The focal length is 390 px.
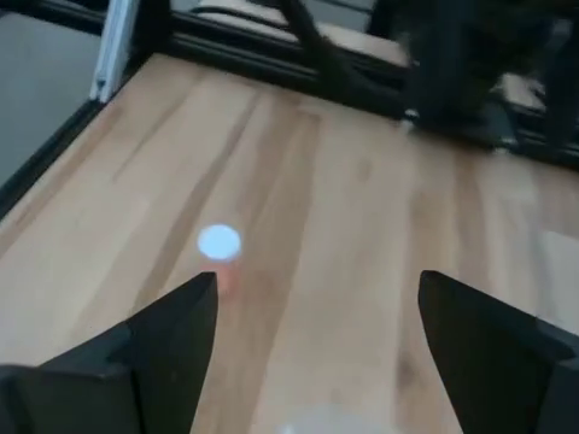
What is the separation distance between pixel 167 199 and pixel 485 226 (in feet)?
0.982

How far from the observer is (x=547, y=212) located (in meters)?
0.409

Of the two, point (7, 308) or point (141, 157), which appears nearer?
point (7, 308)

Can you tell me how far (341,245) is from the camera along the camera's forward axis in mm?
339

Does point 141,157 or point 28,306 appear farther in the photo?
point 141,157

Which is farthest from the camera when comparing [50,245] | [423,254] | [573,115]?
[423,254]

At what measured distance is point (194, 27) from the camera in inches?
18.69

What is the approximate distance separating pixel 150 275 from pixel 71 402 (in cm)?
25.3

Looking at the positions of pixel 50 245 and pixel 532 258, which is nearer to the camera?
pixel 50 245

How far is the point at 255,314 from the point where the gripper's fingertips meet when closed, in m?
0.186

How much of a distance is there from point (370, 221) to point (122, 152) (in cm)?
24.0

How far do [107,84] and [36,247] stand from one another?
7.60 inches

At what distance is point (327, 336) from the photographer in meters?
0.286

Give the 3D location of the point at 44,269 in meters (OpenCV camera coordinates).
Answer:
(-0.181, 0.039, 0.275)

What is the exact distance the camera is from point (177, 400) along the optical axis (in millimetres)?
87

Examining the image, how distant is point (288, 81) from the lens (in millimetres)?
458

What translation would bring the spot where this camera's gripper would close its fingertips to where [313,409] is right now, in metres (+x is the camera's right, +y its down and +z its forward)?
(0.011, 0.106, 0.143)

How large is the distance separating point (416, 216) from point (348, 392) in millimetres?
182

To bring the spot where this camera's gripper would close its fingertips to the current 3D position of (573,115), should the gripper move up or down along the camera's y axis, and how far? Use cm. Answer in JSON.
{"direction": "up", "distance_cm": 7.0}

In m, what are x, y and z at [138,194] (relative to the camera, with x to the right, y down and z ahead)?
(-0.132, -0.019, 0.332)

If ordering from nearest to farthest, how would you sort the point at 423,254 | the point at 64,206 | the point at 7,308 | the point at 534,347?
the point at 534,347, the point at 7,308, the point at 64,206, the point at 423,254

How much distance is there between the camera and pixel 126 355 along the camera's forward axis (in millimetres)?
63

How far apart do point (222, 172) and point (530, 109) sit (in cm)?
38.5

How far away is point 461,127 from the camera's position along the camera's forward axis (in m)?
0.436

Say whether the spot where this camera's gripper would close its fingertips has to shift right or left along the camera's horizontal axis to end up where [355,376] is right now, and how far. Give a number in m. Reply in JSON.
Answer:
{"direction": "right", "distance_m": 0.041}

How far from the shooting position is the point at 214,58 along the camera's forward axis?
1.502ft

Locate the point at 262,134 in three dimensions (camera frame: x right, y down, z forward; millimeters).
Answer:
(-29, -86, 408)
